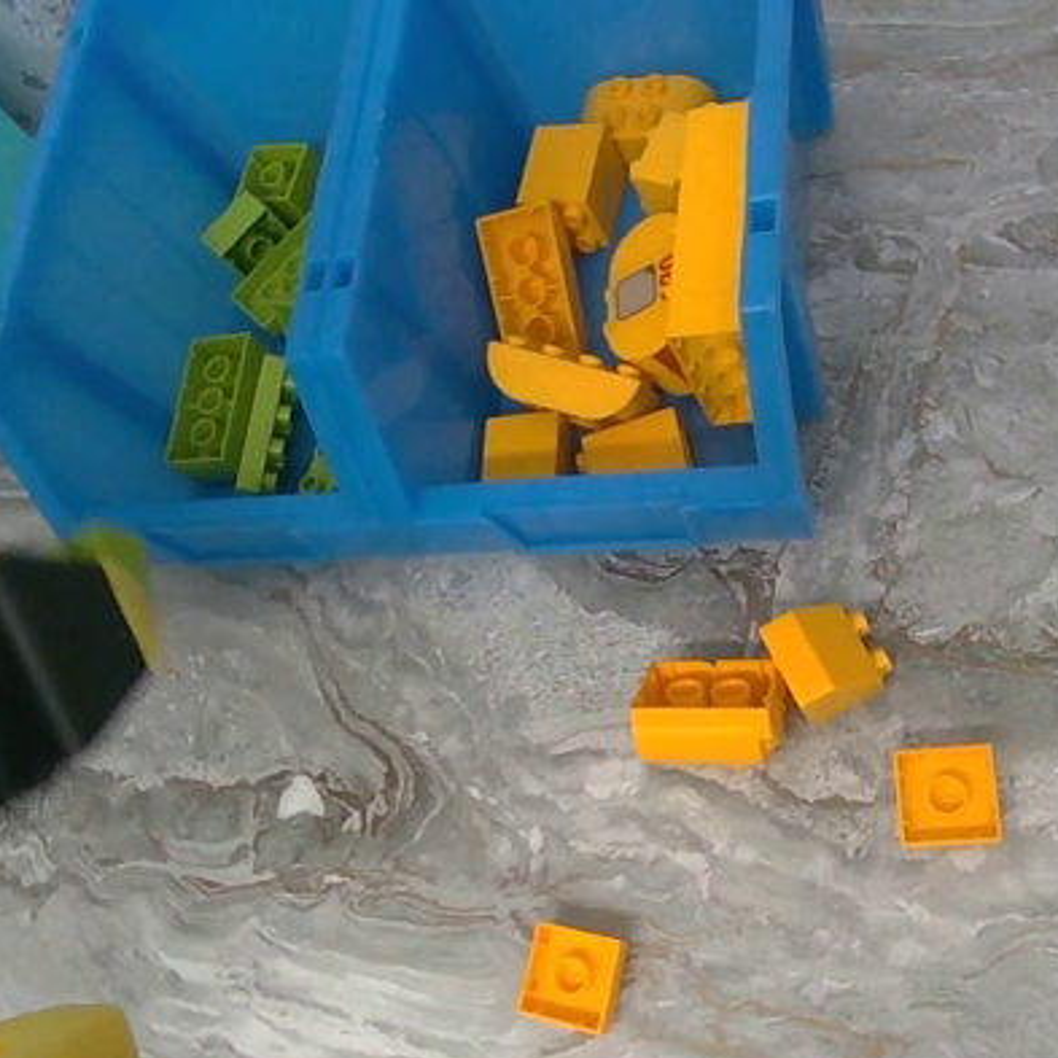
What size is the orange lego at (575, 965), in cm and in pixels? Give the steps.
Actual size ≈ 3.1 cm
Edges: (561, 1023), (583, 932)
Size in pixels = √((583 − 561)² + (1023 − 932)²) = 94 px
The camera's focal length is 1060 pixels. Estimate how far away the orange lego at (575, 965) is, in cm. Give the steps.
Distance from the camera = focal length × actual size ÷ size in pixels = 1060 × 3.1 ÷ 94 = 35.0 cm
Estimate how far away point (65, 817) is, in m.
0.46
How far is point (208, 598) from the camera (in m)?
0.47
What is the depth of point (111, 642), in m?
0.29
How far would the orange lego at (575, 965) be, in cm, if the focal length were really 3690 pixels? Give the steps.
Distance from the camera = focal length × actual size ÷ size in pixels = 3690 × 3.1 ÷ 94 = 121.7 cm
